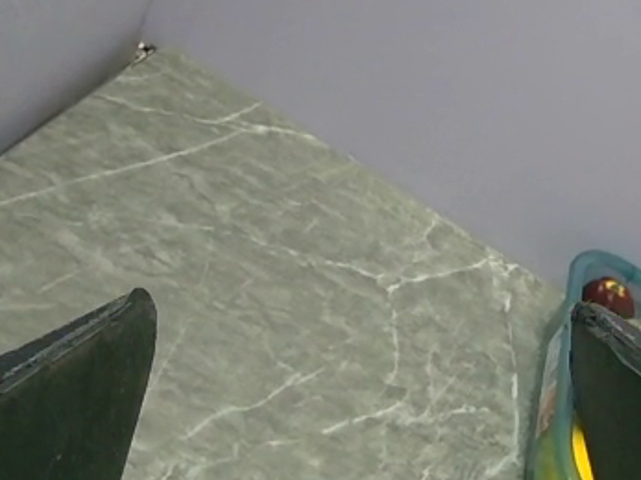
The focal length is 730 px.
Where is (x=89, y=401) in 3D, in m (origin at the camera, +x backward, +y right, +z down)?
(-0.123, -0.038, 0.026)

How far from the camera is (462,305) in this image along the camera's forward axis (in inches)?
27.42

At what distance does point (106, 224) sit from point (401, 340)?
0.259m

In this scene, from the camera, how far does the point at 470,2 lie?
0.656 metres

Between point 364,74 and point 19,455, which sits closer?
point 19,455

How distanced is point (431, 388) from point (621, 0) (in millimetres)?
378

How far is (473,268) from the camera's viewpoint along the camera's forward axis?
74.9 centimetres

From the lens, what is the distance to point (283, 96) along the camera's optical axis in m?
0.769

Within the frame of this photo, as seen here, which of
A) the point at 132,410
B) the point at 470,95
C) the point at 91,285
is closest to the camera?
the point at 132,410

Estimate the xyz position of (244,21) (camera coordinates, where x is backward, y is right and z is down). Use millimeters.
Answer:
(-736, -75, -221)

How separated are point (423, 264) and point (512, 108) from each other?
17.8cm

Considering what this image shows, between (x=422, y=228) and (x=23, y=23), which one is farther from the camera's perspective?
(x=422, y=228)

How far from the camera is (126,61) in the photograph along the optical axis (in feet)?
2.549

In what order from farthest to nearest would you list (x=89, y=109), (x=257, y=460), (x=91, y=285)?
1. (x=89, y=109)
2. (x=91, y=285)
3. (x=257, y=460)

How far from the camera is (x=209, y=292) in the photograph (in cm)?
56.6

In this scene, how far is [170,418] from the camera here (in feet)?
1.568

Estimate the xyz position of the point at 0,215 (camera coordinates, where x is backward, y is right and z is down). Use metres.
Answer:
(-0.529, -0.223, -0.018)

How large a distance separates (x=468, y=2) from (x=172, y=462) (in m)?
0.468

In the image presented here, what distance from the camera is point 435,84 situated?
0.710 meters

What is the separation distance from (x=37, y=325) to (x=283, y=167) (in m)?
0.305

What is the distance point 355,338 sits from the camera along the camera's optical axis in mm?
602

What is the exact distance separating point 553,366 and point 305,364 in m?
0.211

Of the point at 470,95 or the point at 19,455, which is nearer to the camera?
the point at 19,455
